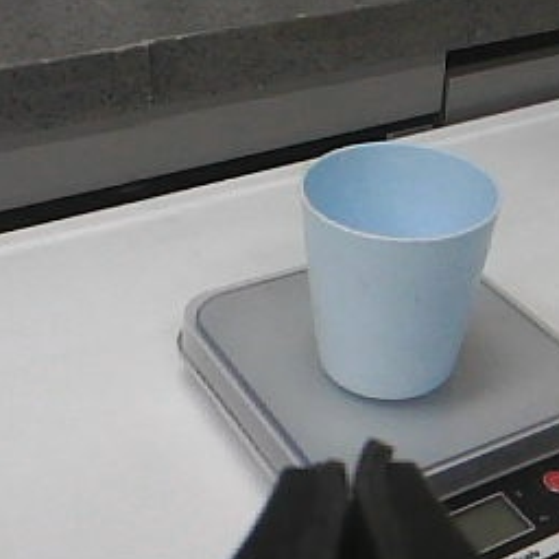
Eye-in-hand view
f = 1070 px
The cup would end up on which side, left or right, if the picture were turned through 180°? Answer: left
Where would you grab the scale at (542,400), its right or left side, to pull it in toward the middle of the image? Answer: left
With sorted(objs, key=lambda o: -o.x), would the cup appear after or before a detection at the image's centre column? Answer: before
To slide the scale at (542,400) toward the centre of the photo, which side of it should I push, left or right? Answer: right
